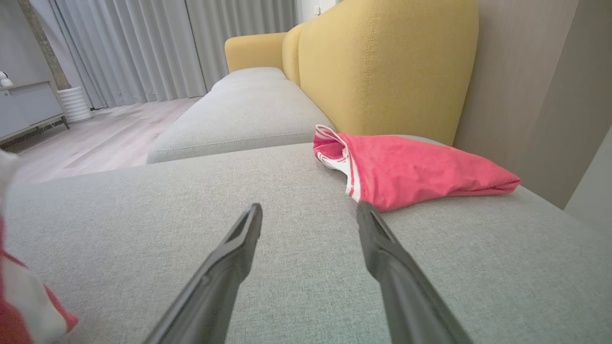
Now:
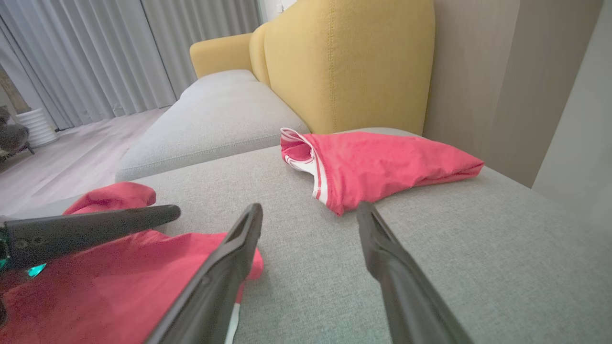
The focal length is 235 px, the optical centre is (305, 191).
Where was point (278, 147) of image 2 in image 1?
[309, 144]
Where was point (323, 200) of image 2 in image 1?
[356, 198]
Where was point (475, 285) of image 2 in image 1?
[506, 299]
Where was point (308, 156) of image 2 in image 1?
[339, 155]
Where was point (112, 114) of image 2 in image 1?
[144, 99]
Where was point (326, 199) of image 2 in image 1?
[359, 197]
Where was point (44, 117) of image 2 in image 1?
[82, 95]
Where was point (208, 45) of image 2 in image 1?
[243, 41]
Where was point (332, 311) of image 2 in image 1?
[359, 306]
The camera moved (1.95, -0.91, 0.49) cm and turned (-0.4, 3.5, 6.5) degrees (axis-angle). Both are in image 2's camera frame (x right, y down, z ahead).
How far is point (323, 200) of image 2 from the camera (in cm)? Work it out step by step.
Match in image 1: (356, 198)
Lens distortion: small
With the camera's turn undone = (356, 198) rotated by (0.4, -3.5, -6.5) degrees = (342, 191)
Shift in x = 342 - 323 = 19 px
Pixels from centre = 342 - 305 = 37 px
Depth = (focal length * move right - pixels from centre * move ahead) / shift = (235 * 1.95 - 37 * 0.49) / 19 = (458.25 - 18.13) / 19 = 440.12 / 19 = 23.2 cm
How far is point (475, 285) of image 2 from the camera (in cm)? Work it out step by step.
Match in image 1: (506, 299)
Lens distortion: too large to triangulate
Depth by eye ≈ 18.6 cm
